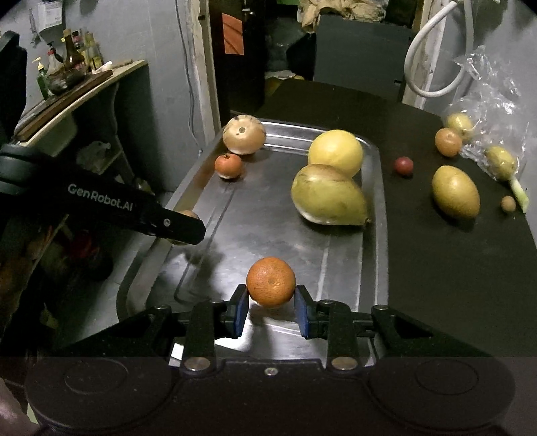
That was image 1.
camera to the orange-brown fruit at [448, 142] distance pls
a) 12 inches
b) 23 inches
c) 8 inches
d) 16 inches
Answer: a)
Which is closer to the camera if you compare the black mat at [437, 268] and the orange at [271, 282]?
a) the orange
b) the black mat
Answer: a)
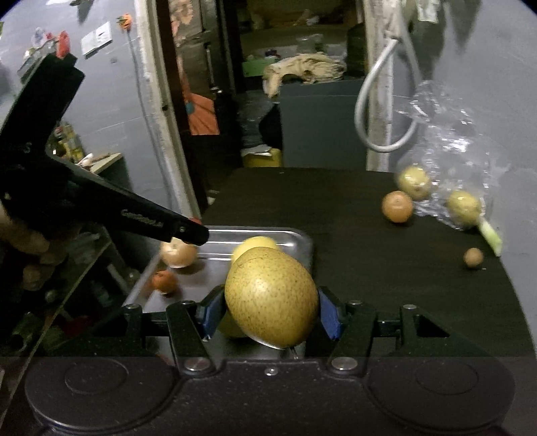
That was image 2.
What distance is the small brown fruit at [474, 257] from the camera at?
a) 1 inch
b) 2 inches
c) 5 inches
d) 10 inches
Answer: d)
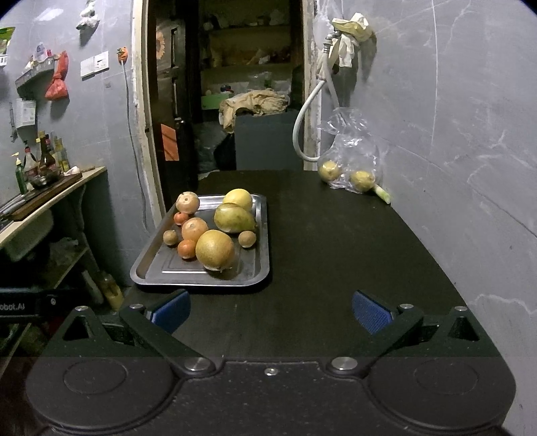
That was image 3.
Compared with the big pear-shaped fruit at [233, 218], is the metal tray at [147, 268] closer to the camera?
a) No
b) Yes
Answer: b)
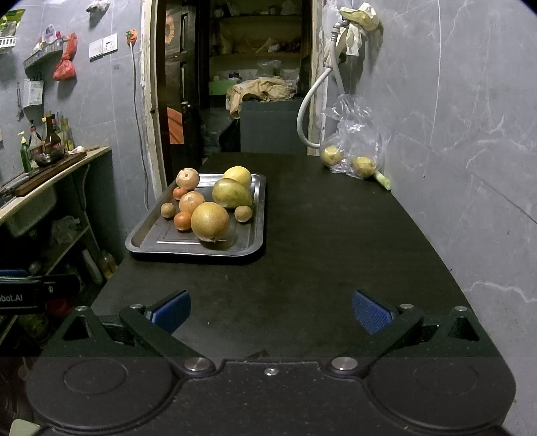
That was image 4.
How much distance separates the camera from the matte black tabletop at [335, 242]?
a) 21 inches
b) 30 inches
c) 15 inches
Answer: c)
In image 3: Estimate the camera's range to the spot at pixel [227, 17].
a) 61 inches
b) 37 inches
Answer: a)
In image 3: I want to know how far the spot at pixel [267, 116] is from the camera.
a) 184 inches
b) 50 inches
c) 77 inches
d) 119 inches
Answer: b)
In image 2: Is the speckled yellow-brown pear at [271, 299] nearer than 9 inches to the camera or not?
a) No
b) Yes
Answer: b)
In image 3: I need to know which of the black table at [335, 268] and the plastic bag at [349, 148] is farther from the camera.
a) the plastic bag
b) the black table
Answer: a)
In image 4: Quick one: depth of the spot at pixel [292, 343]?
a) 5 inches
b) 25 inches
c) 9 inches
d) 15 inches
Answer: c)
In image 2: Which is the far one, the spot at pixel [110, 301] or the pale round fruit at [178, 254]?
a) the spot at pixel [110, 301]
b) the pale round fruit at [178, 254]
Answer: a)
